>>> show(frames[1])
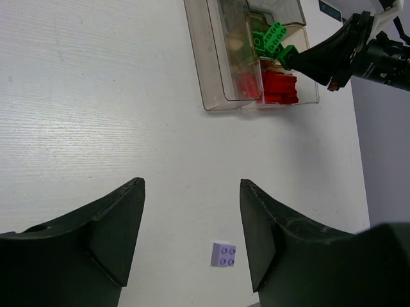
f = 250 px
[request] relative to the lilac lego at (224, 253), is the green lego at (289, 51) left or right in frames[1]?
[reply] right
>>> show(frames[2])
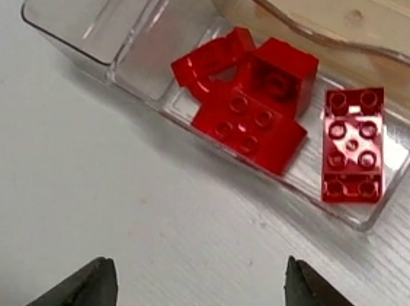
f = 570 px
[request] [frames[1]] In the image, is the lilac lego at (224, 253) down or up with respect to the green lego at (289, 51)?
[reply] down
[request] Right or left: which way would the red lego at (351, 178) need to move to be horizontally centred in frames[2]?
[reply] left
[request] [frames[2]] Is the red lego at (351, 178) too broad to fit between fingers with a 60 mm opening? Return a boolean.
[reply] False
